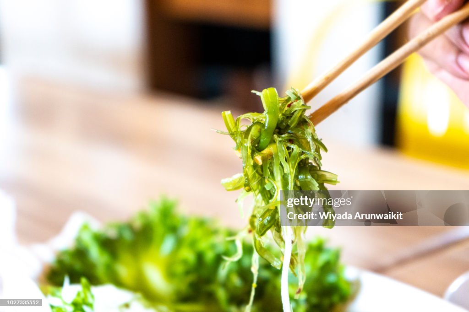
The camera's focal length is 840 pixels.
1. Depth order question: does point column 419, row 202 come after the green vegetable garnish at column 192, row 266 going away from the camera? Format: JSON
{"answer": false}
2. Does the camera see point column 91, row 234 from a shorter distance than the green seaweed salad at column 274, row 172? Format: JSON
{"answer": false}
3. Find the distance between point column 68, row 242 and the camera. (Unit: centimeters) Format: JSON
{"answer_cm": 47.0}
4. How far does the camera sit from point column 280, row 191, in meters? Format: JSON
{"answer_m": 0.343}
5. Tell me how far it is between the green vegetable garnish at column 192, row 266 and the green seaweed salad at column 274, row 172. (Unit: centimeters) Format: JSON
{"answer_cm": 11.6}
